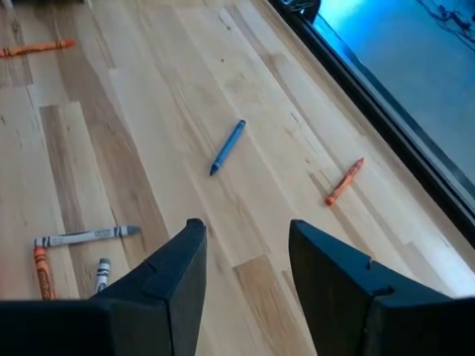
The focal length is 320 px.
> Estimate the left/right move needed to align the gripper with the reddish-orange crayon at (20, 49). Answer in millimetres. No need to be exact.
269 left
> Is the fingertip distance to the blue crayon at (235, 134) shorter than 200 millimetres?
no
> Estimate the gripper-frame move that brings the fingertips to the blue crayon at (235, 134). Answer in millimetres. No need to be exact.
3 right, 32 down, 289 forward
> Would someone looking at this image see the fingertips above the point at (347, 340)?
yes
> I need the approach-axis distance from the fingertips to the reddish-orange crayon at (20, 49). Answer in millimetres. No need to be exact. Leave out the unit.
338
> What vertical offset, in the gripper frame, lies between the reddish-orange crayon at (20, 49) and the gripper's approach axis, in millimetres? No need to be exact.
67 up
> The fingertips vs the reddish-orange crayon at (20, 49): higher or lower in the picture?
lower
